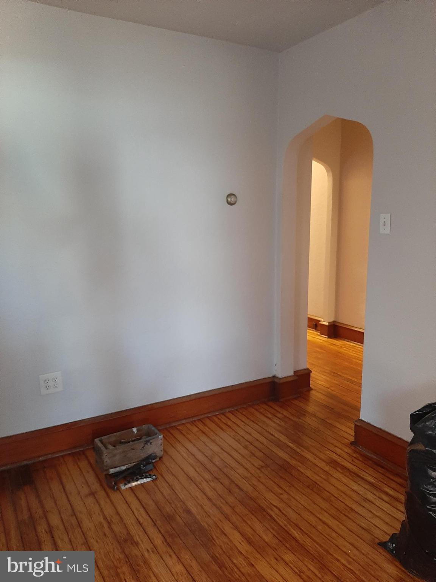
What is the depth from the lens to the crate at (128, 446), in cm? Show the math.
Edges: (95, 458), (162, 438)
Actual size across the line of sight ≈ 41.4 cm
Apparent size = sqrt((162 - 95)^2 + (458 - 438)^2) = 70 px
Focal length ≈ 440 px
Distance from the camera = focal length * actual size / apparent size = 440 * 41.4 / 70 = 260.2 cm
